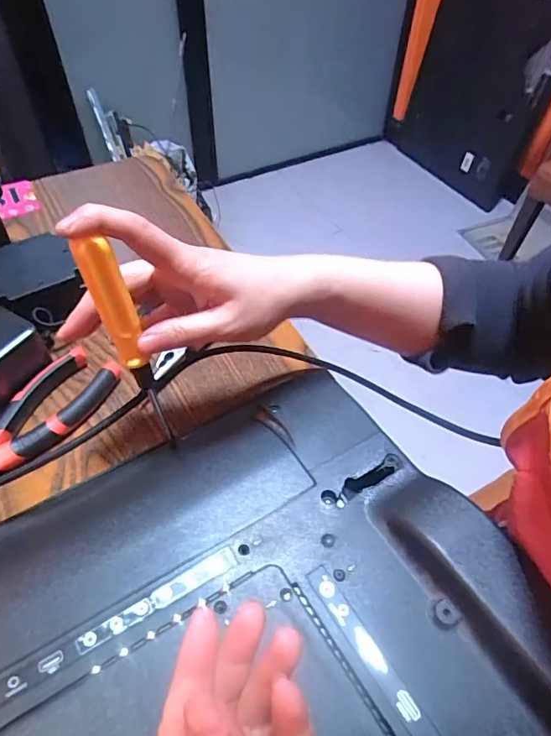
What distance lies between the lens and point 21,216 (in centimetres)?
53.2

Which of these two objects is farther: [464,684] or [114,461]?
[114,461]

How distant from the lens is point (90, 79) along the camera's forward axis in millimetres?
1596

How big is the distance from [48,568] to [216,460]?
0.114 m

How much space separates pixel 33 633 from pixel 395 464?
0.224 meters

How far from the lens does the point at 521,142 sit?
1527mm

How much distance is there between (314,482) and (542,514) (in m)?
0.122

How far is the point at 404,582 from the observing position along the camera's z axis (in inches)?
10.04

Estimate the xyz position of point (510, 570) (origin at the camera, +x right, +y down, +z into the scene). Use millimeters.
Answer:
(118, 103, 237)

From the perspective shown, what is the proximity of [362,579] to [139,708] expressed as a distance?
0.126m

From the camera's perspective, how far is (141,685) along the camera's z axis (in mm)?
199

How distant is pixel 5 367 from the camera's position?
359 mm

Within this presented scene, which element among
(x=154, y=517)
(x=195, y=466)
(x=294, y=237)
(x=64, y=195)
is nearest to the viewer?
(x=154, y=517)

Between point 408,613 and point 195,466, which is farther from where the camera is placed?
point 195,466

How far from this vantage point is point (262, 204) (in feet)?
5.913

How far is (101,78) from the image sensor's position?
1.636 m

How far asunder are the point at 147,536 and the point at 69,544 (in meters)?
0.045

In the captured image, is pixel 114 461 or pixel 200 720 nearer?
pixel 200 720

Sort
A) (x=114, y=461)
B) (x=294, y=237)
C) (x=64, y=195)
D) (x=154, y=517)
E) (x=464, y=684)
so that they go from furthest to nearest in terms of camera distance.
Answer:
(x=294, y=237) > (x=64, y=195) > (x=114, y=461) > (x=154, y=517) > (x=464, y=684)

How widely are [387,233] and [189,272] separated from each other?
1686 mm

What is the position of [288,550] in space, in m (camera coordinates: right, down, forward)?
(0.007, 0.104, 0.264)

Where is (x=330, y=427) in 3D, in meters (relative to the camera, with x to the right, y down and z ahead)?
(0.036, 0.041, 0.317)

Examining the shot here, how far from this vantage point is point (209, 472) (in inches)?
11.71
